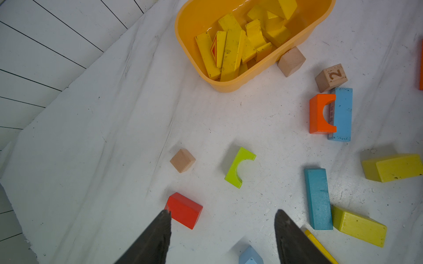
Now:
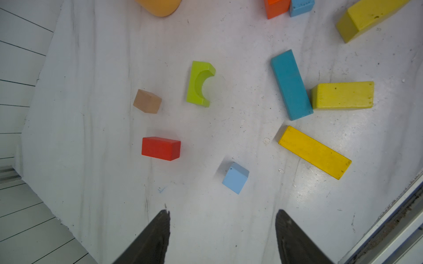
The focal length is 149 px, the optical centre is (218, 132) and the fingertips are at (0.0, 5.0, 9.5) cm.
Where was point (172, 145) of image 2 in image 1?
[196, 213]
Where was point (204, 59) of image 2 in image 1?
[246, 141]
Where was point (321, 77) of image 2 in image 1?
[342, 198]
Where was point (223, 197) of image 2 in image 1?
out of view
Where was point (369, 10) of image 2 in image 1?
[391, 170]
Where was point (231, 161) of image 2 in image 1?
[248, 244]
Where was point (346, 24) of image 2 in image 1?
[371, 169]
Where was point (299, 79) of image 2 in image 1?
[327, 196]
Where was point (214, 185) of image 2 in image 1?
[225, 261]
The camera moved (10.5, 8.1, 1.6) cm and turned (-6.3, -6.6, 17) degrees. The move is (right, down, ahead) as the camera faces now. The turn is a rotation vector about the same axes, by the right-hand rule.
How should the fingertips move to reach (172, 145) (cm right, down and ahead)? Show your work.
Match in image 1: (196, 213)
Lens distortion: small
Without the rotation = (196, 213) rotated by (6.3, 6.6, -17) degrees = (235, 193)
Disparity in x = 235 − 172 = 63 px
Pixels from centre = 235 − 218 = 17 px
Depth = (focal length × move right − pixels from centre × move ahead) ÷ disparity = (149 × 10.5 − 17 × 1.6) ÷ 63 = (1564.5 − 27.2) ÷ 63 = 1537.3 ÷ 63 = 24.4 cm
Right of the camera = (x − centre x) × depth ÷ focal length = (172 − 218) × 24.4 ÷ 149 = -7.5 cm
Down from the camera = (y − centre y) × depth ÷ focal length = (145 − 132) × 24.4 ÷ 149 = 2.1 cm
Offset = (right, down, depth) − fingertips = (-7.5, 2.1, 24.4) − (0.0, 5.0, 9.5) = (-7.5, -2.9, 14.9) cm
Between the fingers? no
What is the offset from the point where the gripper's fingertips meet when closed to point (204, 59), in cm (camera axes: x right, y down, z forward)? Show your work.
Match in image 1: (246, 141)
Lens distortion: small
Without the rotation = (246, 141) rotated by (6.3, 6.6, -17) degrees = (263, 113)
Disparity in x = 263 − 204 = 59 px
Pixels from centre = 263 − 218 = 45 px
Depth = (focal length × move right − pixels from centre × move ahead) ÷ disparity = (149 × 10.5 − 45 × 1.6) ÷ 59 = (1564.5 − 72) ÷ 59 = 1492.5 ÷ 59 = 25.3 cm
Right of the camera ≈ -2.4 cm
Down from the camera ≈ -11.8 cm
Offset = (right, down, depth) − fingertips = (-2.4, -11.8, 25.3) − (0.0, 5.0, 9.5) = (-2.4, -16.8, 15.8) cm
Between the fingers? no
